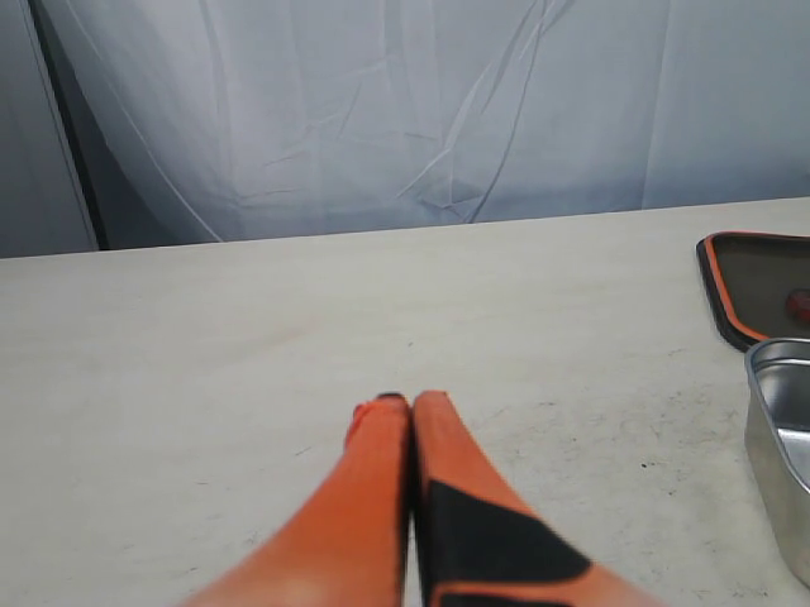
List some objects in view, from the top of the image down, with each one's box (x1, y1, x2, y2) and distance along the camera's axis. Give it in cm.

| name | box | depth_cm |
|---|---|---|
| black tray | [697, 231, 810, 352] | 56.2 |
| red object | [786, 288, 810, 324] | 50.9 |
| silver metal container | [745, 339, 810, 586] | 31.6 |

